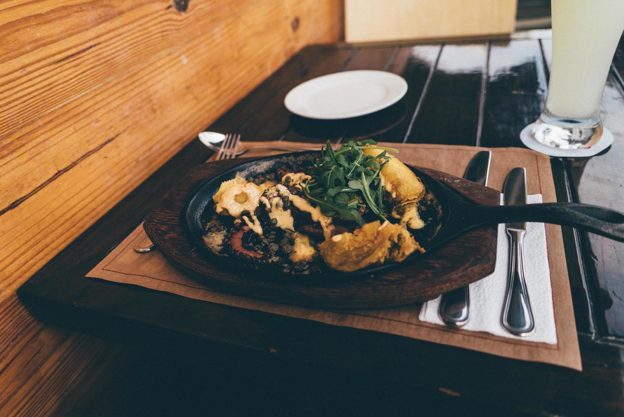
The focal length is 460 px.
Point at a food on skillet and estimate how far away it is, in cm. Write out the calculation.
Position in the image: (320, 213)
Opposite edges: (206, 228), (421, 198)
Size in pixels = sqrt((421 - 206)^2 + (228 - 198)^2) = 217 px
True size ≈ 17.8 cm
Distance = focal length * true size / size in pixels = 460 * 17.8 / 217 = 37.7 cm
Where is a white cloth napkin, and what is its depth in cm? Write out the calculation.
Position in the image: (497, 288)
Opposite edges: (468, 330), (547, 252)
Size in pixels = sqrt((547 - 468)^2 + (330 - 252)^2) = 111 px
True size ≈ 7.8 cm
Distance = focal length * true size / size in pixels = 460 * 7.8 / 111 = 32.3 cm
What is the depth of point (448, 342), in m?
0.308
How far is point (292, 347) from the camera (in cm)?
32.8
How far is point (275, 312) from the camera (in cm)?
34.9
